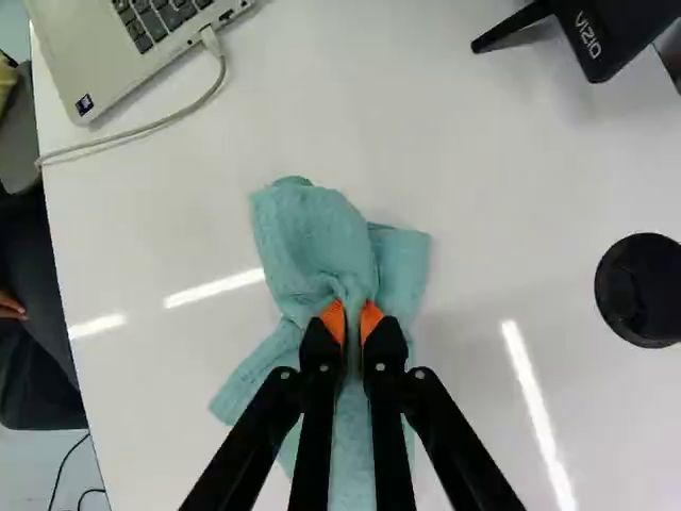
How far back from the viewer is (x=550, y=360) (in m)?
0.197

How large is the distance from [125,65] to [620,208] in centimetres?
46.4

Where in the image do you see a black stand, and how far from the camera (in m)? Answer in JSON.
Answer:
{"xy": [517, 23], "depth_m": 0.199}

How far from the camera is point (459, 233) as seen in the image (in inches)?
8.28

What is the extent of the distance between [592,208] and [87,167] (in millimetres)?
457

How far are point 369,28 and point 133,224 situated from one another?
0.932 ft

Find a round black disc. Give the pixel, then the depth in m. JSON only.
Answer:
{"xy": [635, 290], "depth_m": 0.194}

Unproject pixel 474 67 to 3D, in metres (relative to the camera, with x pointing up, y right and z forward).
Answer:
(0.173, 0.108, 0.220)

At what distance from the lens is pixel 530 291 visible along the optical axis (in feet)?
0.663

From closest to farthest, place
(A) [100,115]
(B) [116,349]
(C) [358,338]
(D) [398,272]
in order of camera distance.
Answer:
(C) [358,338]
(D) [398,272]
(B) [116,349]
(A) [100,115]

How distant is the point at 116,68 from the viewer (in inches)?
9.42

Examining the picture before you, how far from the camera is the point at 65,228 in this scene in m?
0.239

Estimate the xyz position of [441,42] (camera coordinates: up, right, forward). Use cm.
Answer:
(20.0, 8.1, 22.5)

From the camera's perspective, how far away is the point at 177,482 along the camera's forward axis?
0.211 meters

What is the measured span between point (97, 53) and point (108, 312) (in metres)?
0.259

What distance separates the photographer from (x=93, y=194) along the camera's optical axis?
9.44 inches

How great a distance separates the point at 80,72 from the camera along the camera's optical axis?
0.799 feet

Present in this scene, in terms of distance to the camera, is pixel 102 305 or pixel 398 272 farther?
pixel 102 305

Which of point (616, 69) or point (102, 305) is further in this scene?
point (102, 305)

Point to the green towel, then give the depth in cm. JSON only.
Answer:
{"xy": [304, 240], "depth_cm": 16.7}

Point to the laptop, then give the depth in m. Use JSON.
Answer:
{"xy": [122, 49], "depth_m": 0.240}
